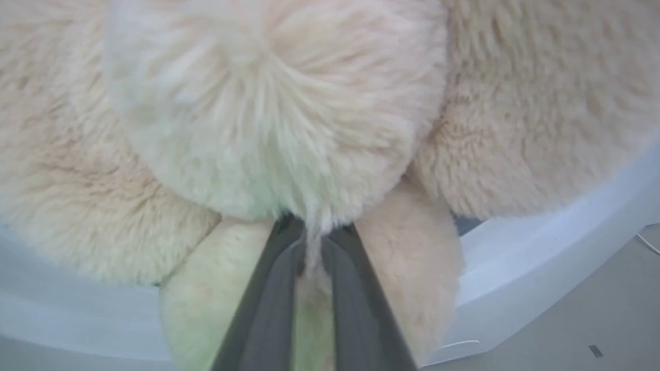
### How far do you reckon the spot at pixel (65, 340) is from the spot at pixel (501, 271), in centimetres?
34.8

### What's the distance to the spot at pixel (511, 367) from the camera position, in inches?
19.0

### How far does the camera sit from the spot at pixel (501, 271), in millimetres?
247

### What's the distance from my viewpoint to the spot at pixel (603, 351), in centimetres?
50.3

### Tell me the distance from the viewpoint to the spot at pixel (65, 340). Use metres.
0.191

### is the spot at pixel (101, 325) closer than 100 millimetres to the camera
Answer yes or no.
No

